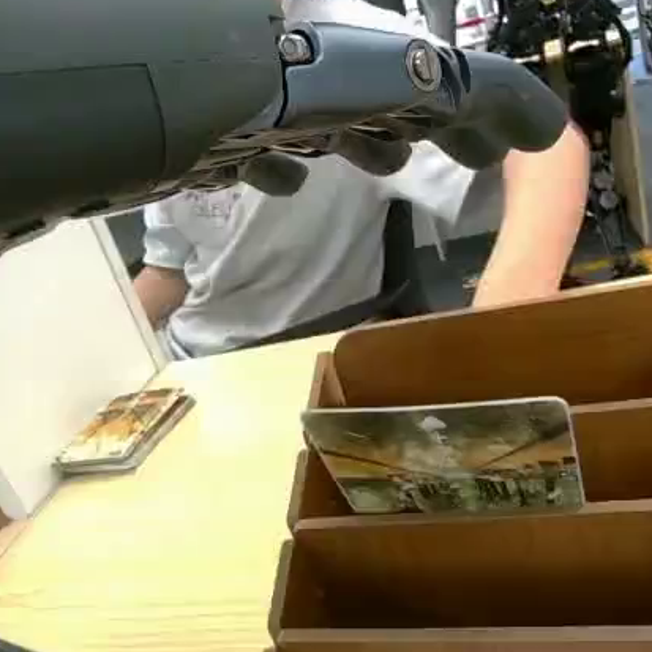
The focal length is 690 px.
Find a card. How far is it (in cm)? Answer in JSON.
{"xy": [444, 457], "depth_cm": 13.8}
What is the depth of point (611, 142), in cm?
175.8
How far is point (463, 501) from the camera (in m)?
0.147
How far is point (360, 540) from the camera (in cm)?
15.5
